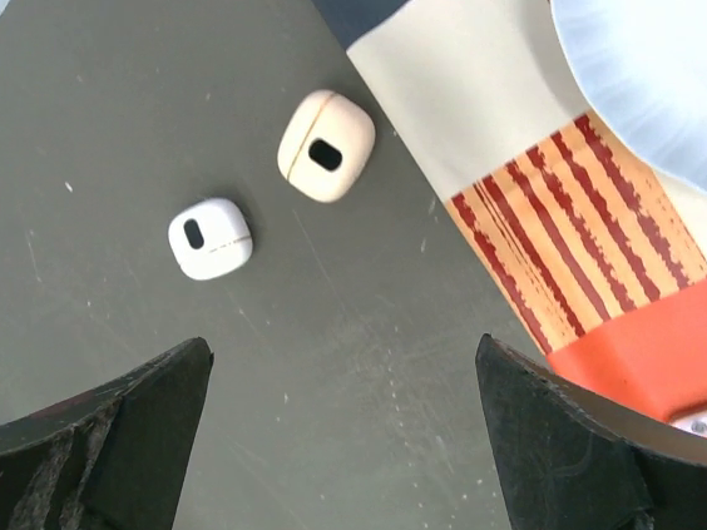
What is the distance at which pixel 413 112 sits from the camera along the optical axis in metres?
0.249

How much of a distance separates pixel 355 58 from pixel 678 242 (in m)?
0.177

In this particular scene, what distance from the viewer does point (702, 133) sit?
0.586ft

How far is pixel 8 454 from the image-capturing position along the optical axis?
0.214 ft

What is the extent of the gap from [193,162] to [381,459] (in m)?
0.224

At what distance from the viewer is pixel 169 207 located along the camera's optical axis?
0.327 m

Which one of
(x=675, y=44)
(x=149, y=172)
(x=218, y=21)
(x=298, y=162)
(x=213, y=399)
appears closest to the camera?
(x=675, y=44)

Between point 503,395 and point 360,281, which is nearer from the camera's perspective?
point 503,395

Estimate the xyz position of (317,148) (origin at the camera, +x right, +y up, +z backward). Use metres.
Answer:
(-0.018, 0.059, -0.252)

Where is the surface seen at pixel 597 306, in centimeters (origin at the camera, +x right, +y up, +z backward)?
(11.9, -2.0, -23.7)

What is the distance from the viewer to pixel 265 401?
0.337m

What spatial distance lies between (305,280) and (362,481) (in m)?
0.142

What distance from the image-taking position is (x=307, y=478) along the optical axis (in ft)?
1.115

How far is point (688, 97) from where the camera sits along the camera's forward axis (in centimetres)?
18.2

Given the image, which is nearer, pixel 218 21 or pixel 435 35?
pixel 435 35

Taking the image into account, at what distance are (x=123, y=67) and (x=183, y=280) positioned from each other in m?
0.141

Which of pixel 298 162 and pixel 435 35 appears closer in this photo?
pixel 435 35

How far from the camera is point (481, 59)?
0.762 feet

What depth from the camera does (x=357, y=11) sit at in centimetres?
24.9

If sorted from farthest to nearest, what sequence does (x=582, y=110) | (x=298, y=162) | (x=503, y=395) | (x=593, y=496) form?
(x=298, y=162), (x=582, y=110), (x=503, y=395), (x=593, y=496)

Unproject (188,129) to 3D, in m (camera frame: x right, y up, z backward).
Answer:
(-0.102, 0.084, -0.307)

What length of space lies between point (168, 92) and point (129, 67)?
33 mm
